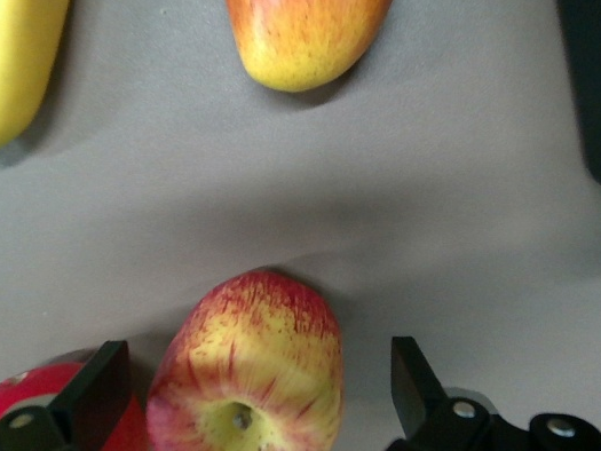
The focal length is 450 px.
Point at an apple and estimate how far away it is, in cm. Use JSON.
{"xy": [247, 379], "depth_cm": 13.4}
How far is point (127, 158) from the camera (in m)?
0.188
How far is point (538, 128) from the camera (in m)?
0.182
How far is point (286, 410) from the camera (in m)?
0.136
